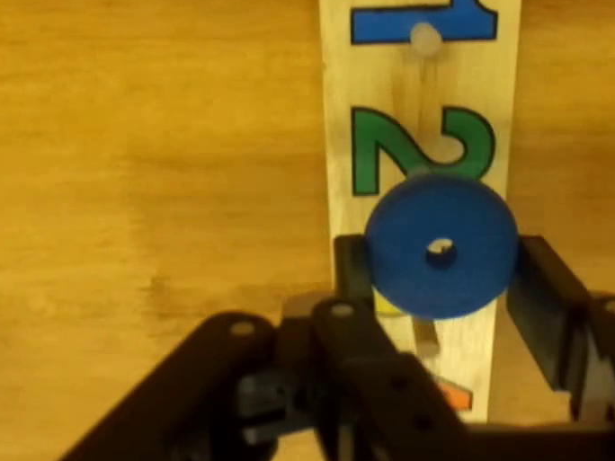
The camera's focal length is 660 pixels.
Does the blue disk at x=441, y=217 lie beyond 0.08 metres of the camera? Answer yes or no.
yes

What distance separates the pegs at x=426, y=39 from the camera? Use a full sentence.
The distance from the camera to the pegs at x=426, y=39 comes out to 0.183 metres.

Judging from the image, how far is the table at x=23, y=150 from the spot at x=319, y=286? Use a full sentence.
A string stretched from the table at x=23, y=150 to the spot at x=319, y=286 would measure 0.104 metres.

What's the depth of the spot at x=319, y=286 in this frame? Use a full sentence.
The distance from the camera to the spot at x=319, y=286 is 0.226 metres.

